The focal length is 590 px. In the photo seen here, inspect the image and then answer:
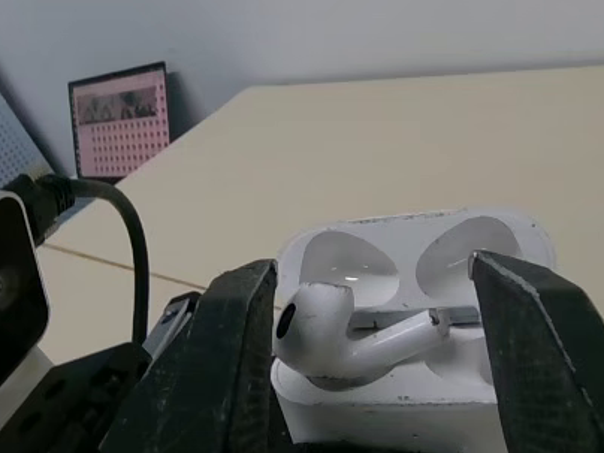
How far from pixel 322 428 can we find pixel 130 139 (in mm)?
1013

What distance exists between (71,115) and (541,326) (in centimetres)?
124.6

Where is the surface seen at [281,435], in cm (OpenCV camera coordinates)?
(-0.4, 4.0, 11.3)

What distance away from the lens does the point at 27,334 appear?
5.55 inches

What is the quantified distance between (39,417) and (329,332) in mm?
77

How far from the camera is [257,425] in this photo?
74mm

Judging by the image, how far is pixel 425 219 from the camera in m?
0.11

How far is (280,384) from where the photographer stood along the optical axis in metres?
0.11

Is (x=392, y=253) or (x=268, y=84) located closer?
(x=392, y=253)

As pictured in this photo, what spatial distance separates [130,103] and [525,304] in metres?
1.05

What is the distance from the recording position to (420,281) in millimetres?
107

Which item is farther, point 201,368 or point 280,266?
point 280,266

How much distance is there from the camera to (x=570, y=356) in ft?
0.21

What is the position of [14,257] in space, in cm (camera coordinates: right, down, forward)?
(-6.5, 0.7, 13.4)

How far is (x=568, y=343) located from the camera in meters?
0.07

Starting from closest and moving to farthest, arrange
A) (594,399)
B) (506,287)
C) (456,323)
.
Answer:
(594,399)
(506,287)
(456,323)

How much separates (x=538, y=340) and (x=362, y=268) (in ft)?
0.16

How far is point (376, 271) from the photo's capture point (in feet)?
0.37

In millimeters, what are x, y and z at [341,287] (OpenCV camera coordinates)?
(7, 12, 111)

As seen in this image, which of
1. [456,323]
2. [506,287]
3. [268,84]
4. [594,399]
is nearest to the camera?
[594,399]

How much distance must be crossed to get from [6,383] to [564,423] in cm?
12.6

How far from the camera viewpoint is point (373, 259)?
0.372 feet

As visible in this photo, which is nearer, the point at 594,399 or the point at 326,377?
the point at 594,399
